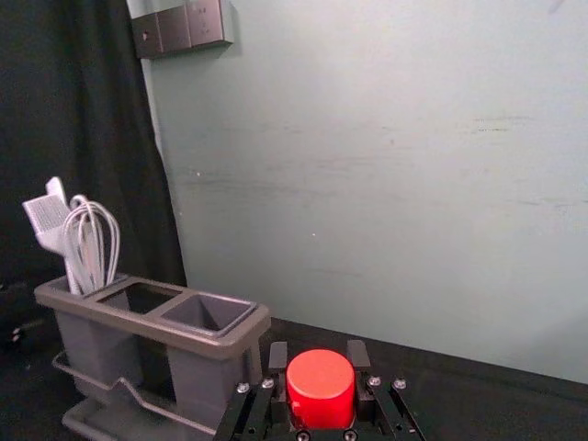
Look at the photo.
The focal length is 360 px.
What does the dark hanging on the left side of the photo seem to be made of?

Fabric

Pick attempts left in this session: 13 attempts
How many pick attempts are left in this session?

There are 13 attempts left in this session.

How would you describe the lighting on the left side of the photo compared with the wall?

Darker and more shadowy

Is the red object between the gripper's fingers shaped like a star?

No, it is round and cylindrical.

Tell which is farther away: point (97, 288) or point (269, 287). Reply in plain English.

Checking point (97, 288) against point (269, 287), the farther from the camera turns out to be point (269, 287).

